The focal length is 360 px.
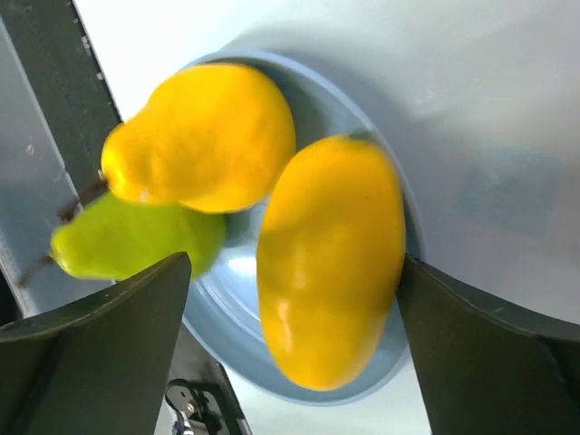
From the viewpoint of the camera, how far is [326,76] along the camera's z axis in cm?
16.7

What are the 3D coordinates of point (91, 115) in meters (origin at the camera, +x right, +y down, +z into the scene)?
(-0.173, -0.089, 0.301)

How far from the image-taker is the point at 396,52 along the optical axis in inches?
5.75

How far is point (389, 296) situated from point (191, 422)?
31.3 cm

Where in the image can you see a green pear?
(136, 240)

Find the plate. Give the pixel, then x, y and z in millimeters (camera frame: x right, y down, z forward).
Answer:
[227, 335], at (-48, 83, 252)

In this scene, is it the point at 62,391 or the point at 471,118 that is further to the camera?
the point at 471,118

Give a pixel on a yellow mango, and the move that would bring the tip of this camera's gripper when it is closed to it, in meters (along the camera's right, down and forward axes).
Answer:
[331,263], offset (0.014, -0.002, -0.025)

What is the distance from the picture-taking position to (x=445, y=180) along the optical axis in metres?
0.150

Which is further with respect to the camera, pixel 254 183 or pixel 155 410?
pixel 254 183

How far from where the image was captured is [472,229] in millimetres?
149

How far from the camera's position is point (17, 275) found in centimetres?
59.1

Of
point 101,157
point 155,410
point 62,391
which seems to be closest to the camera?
point 62,391

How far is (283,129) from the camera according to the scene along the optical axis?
0.152 meters

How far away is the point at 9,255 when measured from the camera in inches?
22.70

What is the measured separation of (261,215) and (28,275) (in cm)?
55.1

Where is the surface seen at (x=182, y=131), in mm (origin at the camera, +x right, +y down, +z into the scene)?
(-41, -33, 131)

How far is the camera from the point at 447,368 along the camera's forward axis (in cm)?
9.9

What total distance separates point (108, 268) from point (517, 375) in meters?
0.174

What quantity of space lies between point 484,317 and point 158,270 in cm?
9.9

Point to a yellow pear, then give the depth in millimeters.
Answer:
(204, 136), 134 millimeters
